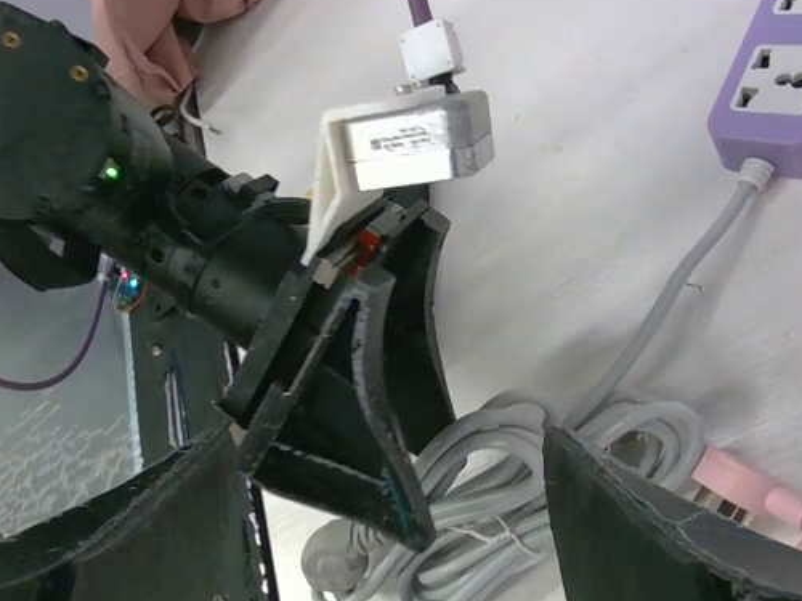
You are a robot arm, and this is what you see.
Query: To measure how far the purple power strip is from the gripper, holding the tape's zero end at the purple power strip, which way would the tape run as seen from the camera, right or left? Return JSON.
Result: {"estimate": "left"}
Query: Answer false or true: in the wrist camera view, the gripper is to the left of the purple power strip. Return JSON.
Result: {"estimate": "true"}
